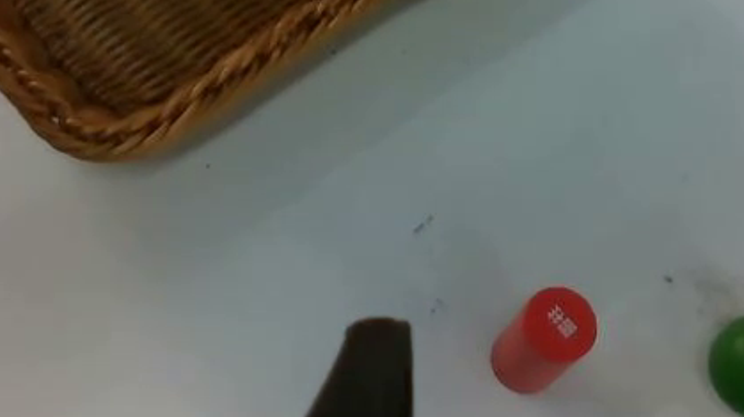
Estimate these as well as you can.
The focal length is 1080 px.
viewer distance to the red cylinder (cm): 40.2
object width the red cylinder (cm): 2.5
